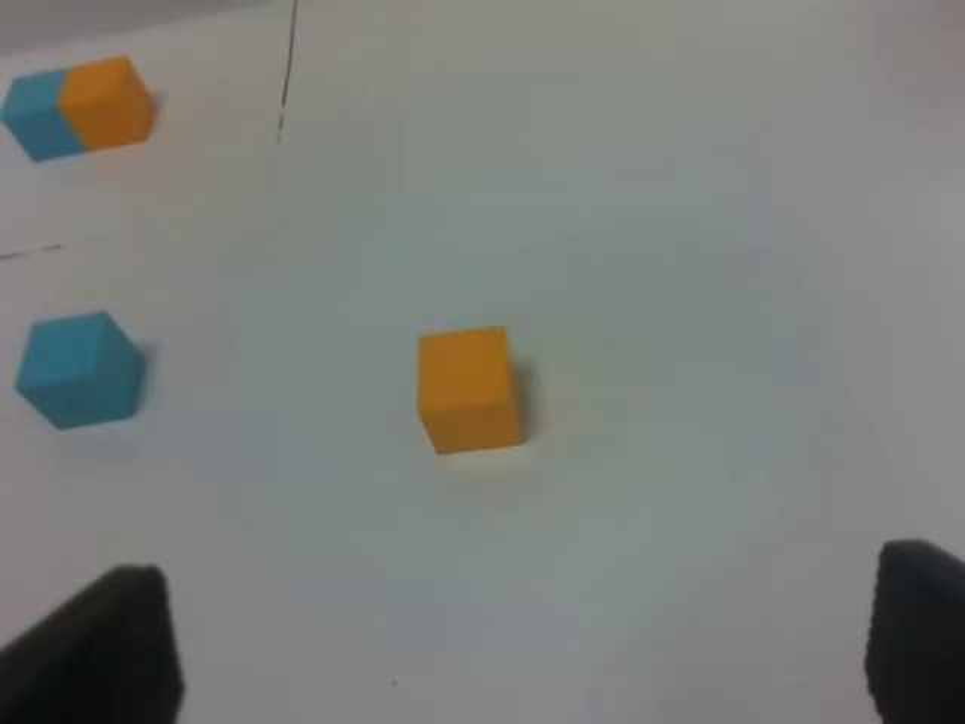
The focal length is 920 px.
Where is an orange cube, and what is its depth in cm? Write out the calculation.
Position in the image: (471, 389)
Opposite edges: (459, 330), (475, 450)
Span in the image = √((475 - 459)² + (450 - 330)²) = 121 px
Actual span ≈ 4.7 cm
Depth = focal length × actual span / span in the image = 920 × 4.7 / 121 = 35.7 cm
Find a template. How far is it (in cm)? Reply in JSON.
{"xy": [79, 106], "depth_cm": 48.4}
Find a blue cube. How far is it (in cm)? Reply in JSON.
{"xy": [79, 365], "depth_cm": 36.2}
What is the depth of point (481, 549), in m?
0.332
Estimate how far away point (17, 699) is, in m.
0.085
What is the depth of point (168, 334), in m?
0.413
